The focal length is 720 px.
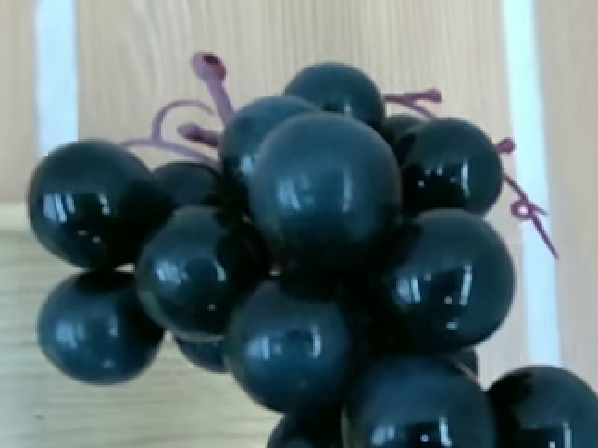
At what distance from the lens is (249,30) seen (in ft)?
0.88

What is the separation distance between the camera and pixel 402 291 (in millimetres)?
100

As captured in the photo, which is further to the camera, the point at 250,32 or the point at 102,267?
the point at 250,32

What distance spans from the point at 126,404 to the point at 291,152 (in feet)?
0.52

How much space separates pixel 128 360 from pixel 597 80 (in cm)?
22.4

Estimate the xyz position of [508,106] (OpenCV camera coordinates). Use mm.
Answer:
(79, -45, 271)

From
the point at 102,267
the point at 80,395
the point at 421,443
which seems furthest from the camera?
the point at 80,395

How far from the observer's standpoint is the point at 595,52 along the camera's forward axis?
277mm

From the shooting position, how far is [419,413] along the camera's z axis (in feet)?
0.31

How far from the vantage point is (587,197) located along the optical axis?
26.7 centimetres

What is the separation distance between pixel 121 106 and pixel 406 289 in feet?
0.60

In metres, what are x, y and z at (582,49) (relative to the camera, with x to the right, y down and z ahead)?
(0.111, -0.069, 0.277)

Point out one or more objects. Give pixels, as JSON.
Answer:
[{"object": "grapes", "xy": [330, 304]}]

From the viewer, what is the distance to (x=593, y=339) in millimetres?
258

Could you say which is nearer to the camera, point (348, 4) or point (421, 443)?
point (421, 443)

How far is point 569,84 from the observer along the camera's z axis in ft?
0.90

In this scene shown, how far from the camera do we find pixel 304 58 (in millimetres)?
268

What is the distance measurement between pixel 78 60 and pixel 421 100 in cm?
11.9
